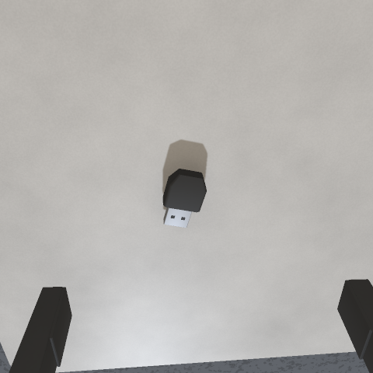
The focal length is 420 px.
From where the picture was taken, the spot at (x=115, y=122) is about 18 cm away.
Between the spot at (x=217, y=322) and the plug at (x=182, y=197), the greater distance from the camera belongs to the spot at (x=217, y=322).
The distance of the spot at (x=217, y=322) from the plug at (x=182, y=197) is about 11 cm.
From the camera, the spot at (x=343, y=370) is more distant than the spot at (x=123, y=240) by 9 cm.
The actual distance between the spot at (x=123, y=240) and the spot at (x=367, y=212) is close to 13 cm.
